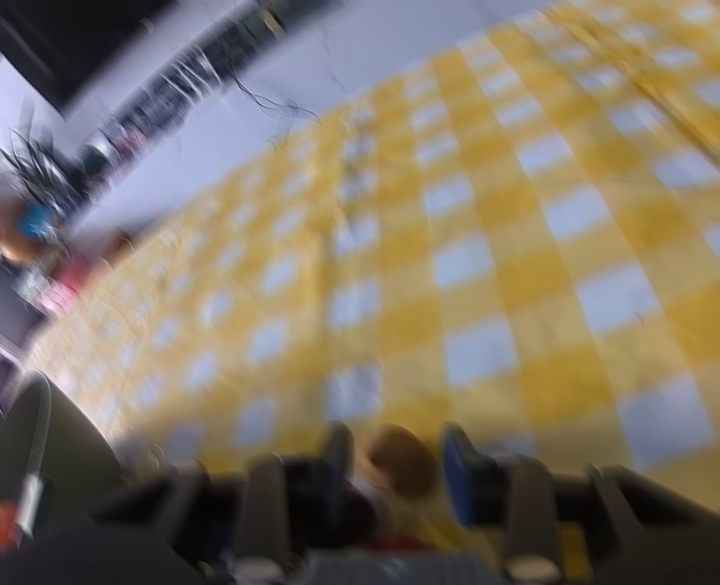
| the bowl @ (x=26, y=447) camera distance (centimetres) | 30.7 |
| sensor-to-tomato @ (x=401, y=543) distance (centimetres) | 13.8 |
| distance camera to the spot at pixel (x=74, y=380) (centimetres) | 44.1 |
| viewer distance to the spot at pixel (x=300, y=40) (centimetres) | 140.9 |
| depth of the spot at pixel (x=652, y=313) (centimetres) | 15.3 |
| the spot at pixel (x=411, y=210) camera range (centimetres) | 27.7 |
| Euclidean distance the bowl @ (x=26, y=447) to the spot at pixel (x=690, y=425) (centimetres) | 44.1 |
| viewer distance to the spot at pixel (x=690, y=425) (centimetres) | 12.1 |
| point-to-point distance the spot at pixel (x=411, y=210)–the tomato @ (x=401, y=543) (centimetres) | 19.1 |
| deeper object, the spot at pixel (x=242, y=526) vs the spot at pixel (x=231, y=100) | spot at pixel (x=231, y=100) |
